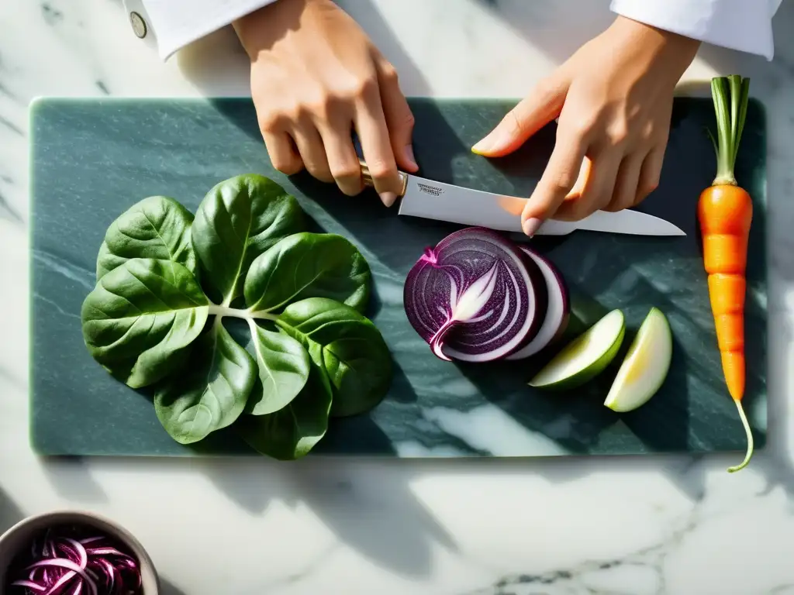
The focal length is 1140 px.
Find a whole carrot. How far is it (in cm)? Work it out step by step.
Pixel: (729, 239)
Endpoints: (726, 77), (732, 471)
Size in the image = √((732 - 726)² + (471 - 77)²) = 394 px
Physical size ≈ 21.1 cm
Distance = focal length · physical size / size in the image = 1140 · 21.1 / 394 = 61.1 cm
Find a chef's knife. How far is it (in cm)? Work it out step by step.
Pixel: (508, 210)
Endpoints: (365, 184), (685, 234)
Size in the image = √((685 - 365)² + (234 - 184)²) = 324 px
Physical size ≈ 17.3 cm
Distance = focal length · physical size / size in the image = 1140 · 17.3 / 324 = 60.9 cm
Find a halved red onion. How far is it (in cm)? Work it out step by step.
Pixel: (471, 296)
Endpoints: (419, 259), (527, 335)
Size in the image = √((527 - 419)² + (335 - 259)²) = 132 px
Physical size ≈ 7.1 cm
Distance = focal length · physical size / size in the image = 1140 · 7.1 / 132 = 61.3 cm
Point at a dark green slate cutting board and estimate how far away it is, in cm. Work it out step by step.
Pixel: (425, 387)
Endpoints: (36, 249), (764, 326)
Size in the image = √((764 - 36)² + (326 - 249)²) = 732 px
Physical size ≈ 40.3 cm
Distance = focal length · physical size / size in the image = 1140 · 40.3 / 732 = 62.8 cm
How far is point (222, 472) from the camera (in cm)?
63.7
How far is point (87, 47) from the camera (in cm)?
63.8
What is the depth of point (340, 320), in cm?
60.2
